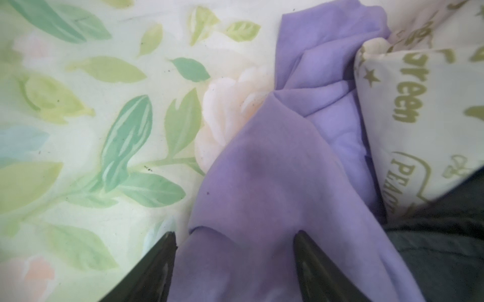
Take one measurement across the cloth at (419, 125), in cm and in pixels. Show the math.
Actual size ≈ 14.4 cm
Opposite edges: (419, 12), (419, 209)
Size in the image = 209 - 12 = 197 px
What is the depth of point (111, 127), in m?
0.115
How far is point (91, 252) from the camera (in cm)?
11.2
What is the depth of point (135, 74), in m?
0.119
